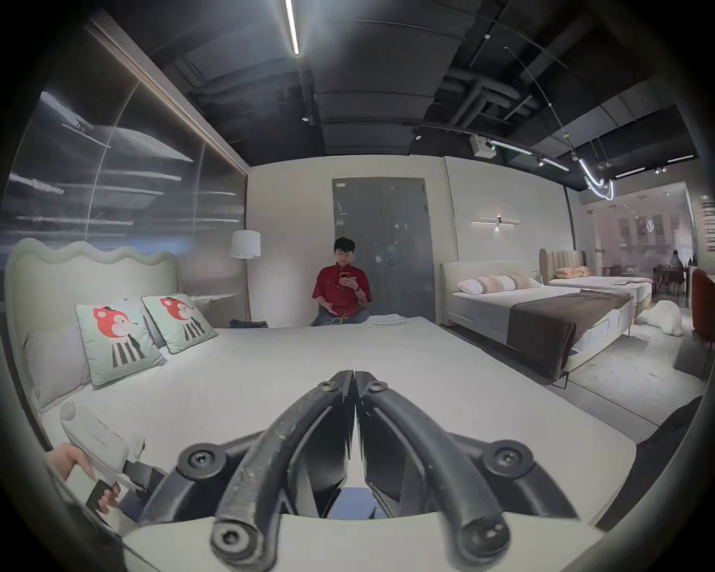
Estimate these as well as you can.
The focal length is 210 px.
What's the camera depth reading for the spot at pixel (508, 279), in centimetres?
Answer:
256
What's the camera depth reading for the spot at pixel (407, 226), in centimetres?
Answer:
303
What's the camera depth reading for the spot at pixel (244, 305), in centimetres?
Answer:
270
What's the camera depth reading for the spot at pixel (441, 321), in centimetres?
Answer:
307
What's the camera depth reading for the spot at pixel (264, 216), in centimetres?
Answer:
292
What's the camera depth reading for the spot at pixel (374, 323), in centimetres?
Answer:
133
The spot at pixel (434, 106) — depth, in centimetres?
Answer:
259
